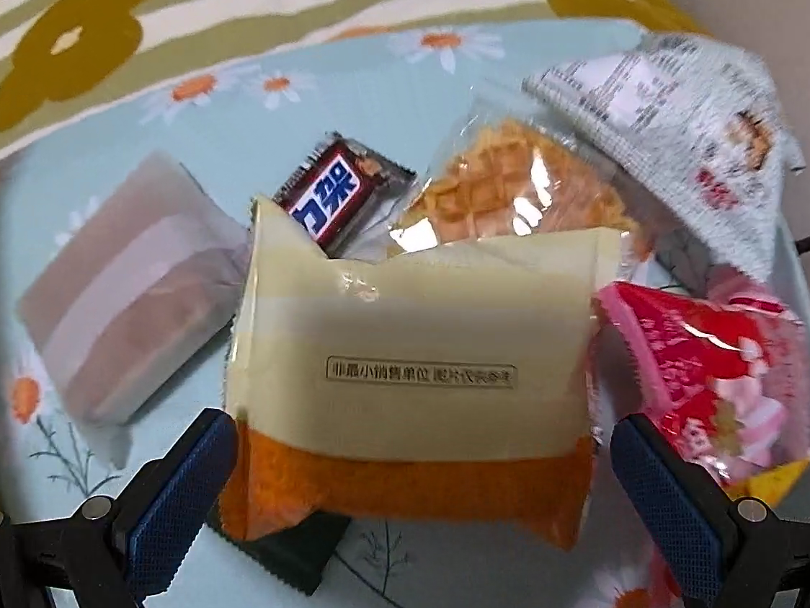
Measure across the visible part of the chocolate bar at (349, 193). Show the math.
Real size ≈ 3.6 cm
Edge pixels: (309, 155), (378, 220)
Size in pixels = √((378 - 309)² + (220 - 155)²) = 95 px
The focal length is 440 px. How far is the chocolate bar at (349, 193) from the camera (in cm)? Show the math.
Depth = focal length × real size / size in pixels = 440 × 3.6 / 95 = 16.7 cm
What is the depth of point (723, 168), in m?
0.129
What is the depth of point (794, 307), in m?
0.146
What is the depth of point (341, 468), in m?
0.095
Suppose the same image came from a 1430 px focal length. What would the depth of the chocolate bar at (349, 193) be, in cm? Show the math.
Depth = focal length × real size / size in pixels = 1430 × 3.6 / 95 = 54.2 cm
